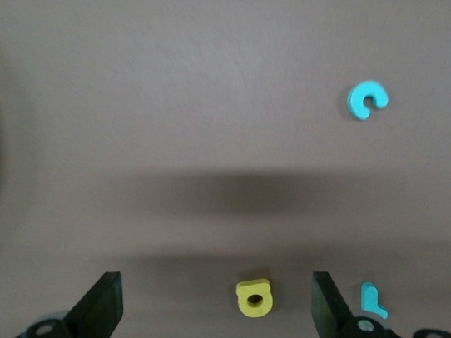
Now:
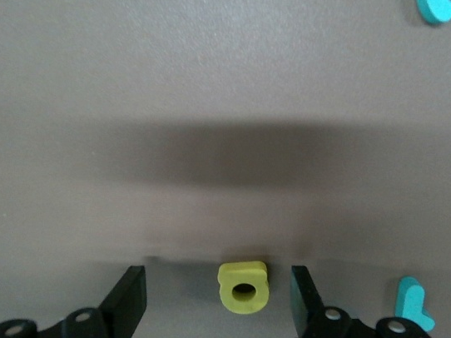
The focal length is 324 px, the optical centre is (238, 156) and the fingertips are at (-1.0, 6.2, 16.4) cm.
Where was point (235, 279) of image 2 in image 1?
[248, 291]
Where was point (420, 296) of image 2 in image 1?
[375, 294]
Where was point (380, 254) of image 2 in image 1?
[346, 266]
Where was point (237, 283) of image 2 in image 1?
[250, 294]
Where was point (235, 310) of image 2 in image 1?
[250, 314]
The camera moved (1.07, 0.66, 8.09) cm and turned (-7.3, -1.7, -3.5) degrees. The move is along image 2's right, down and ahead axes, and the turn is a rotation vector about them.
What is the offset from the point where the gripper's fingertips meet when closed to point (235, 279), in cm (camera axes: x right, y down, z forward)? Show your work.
Match in image 1: (248, 291)
Lens distortion: small
Corrected for the turn = (248, 291) rotated by (7.3, 1.7, 3.5) degrees = (250, 246)
Disparity in y = 246 - 279 = -33 px
Pixels from centre = 246 - 156 = 90 px
Depth = (focal length × move down - pixels from centre × move ahead) / disparity = (324 × 0.66 - 90 × 8.09) / (-33) = (213.84 - 728.1) / (-33) = -514.26 / (-33) = 15.6 cm
Right of the camera = (x - centre x) × depth / focal length = (235 - 238) × 15.6 / 324 = -0.1 cm
Down from the camera = (y - centre y) × depth / focal length = (279 - 156) × 15.6 / 324 = 5.9 cm
Offset = (right, down, depth) - fingertips = (-0.1, 5.9, 15.6) - (-1.0, 6.2, 16.4) = (0.9, -0.3, -0.8) cm
Between the fingers? yes
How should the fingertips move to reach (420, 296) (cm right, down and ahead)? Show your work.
Match in image 1: (375, 294)
Lens distortion: small
Corrected for the turn = (375, 294) rotated by (7.3, 1.7, 3.5) degrees = (373, 257)
Disparity in x = 373 - 420 = -47 px
Pixels from centre = 373 - 238 = 135 px
Depth = (focal length × move right - pixels from centre × move ahead) / disparity = (324 × 1.07 - 135 × 8.09) / (-47) = (346.68 - 1092.15) / (-47) = -745.47 / (-47) = 15.9 cm
Right of the camera = (x - centre x) × depth / focal length = (420 - 238) × 15.9 / 324 = 8.9 cm
Down from the camera = (y - centre y) × depth / focal length = (296 - 156) × 15.9 / 324 = 6.9 cm
Offset = (right, down, depth) - fingertips = (8.9, 6.9, 15.9) - (-1.0, 6.2, 16.4) = (9.9, 0.7, -0.5) cm
Between the fingers? no
